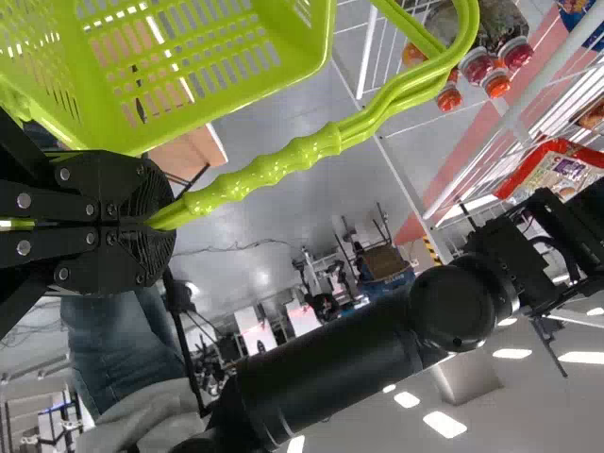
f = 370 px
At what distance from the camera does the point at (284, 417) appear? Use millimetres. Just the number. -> 318
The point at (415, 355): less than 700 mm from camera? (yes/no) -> yes
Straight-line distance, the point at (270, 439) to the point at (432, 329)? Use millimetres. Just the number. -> 169
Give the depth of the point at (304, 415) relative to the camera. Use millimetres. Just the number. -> 321
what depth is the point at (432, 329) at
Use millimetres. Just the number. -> 309
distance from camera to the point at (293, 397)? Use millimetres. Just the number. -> 318
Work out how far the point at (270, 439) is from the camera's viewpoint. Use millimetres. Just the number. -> 320
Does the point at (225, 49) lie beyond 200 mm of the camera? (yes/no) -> yes
